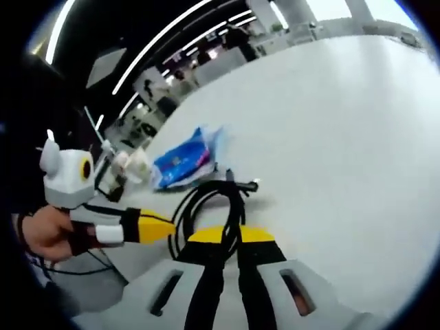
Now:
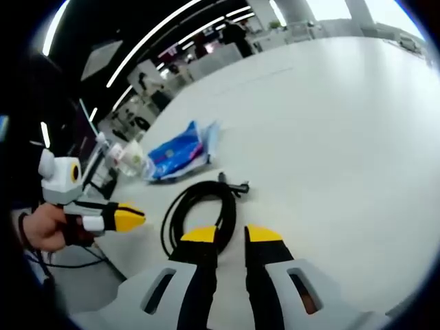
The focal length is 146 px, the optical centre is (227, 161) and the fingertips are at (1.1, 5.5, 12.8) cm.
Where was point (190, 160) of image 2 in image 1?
[197, 168]
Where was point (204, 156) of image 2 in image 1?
[211, 164]
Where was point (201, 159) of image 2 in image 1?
[208, 167]
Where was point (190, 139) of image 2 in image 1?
[196, 146]
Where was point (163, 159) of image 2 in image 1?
[169, 166]
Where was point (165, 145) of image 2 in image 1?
[171, 152]
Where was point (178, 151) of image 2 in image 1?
[185, 158]
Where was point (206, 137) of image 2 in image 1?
[213, 144]
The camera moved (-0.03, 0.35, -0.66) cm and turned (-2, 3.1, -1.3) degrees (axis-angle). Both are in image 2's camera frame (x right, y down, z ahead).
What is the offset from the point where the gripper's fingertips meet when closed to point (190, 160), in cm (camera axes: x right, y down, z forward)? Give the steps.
In image 1: (197, 168)
Lens distortion: small
Without the rotation = (197, 168) rotated by (2, -3.1, 1.3) degrees = (189, 162)
Shift in y = 162 - 160 = 2 px, too small to triangulate
Depth ≈ 25.3 cm
Right of the camera ≈ -6.6 cm
Down from the camera ≈ -0.1 cm
Offset = (right, down, depth) - fingertips = (-6.6, -0.1, 25.3) - (1.1, 5.5, 12.8) = (-7.7, -5.6, 12.5) cm
Is that point where the fingertips would close? no
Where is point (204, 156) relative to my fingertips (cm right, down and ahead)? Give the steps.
In image 1: (211, 164)
Lens distortion: small
Without the rotation = (211, 164) rotated by (2, -3.1, 1.3) degrees = (203, 158)
Shift in y = 158 - 156 = 2 px, too small to triangulate
Depth ≈ 23.8 cm
Right of the camera = (x - centre x) · depth / focal length = (204 - 227) · 23.8 / 146 = -3.7 cm
Down from the camera = (y - centre y) · depth / focal length = (156 - 161) · 23.8 / 146 = -0.8 cm
Offset = (right, down, depth) - fingertips = (-3.7, -0.8, 23.8) - (1.1, 5.5, 12.8) = (-4.8, -6.3, 11.0) cm
Is that point where the fingertips would close? no
